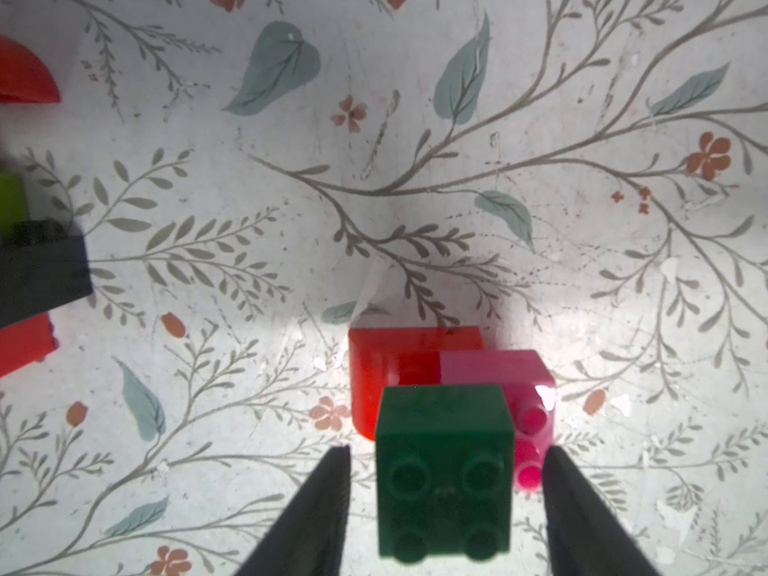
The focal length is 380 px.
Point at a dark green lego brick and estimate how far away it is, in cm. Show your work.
Pixel: (444, 440)
Edges: (377, 474), (511, 474)
Apparent size = 511 - 377 = 134 px
Actual size ≈ 2.9 cm
Distance = focal length × actual size / apparent size = 380 × 2.9 / 134 = 8.2 cm
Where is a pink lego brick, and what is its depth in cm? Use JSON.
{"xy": [517, 371], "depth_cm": 10.9}
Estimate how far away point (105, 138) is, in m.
0.12
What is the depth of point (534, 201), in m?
0.13
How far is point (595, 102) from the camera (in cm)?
12.9
